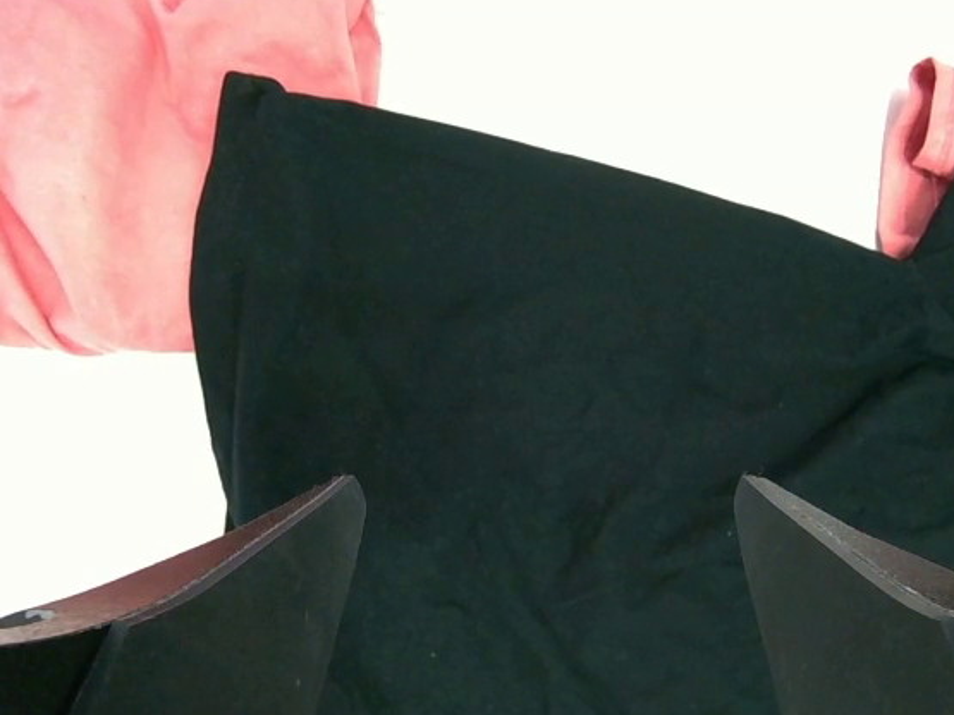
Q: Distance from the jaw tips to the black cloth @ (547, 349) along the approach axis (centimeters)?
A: The black cloth @ (547, 349) is 19.4 cm ahead.
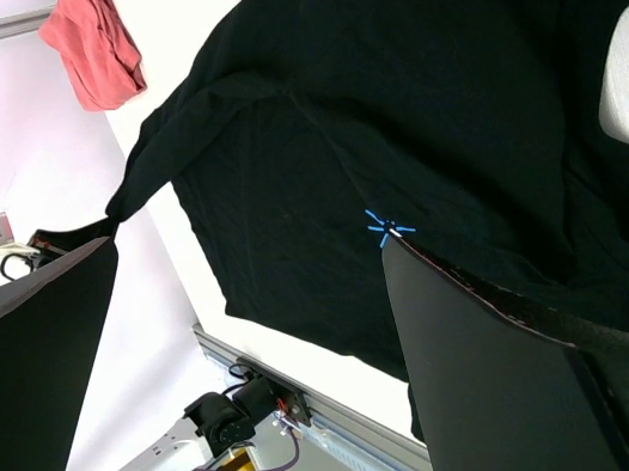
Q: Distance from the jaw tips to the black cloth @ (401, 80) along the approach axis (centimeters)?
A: The black cloth @ (401, 80) is 18.1 cm ahead.
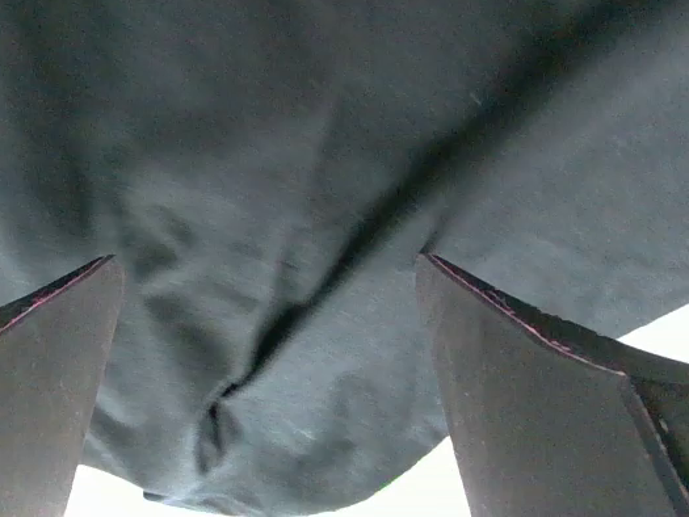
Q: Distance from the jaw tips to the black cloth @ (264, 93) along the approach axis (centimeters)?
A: The black cloth @ (264, 93) is 1.9 cm ahead.
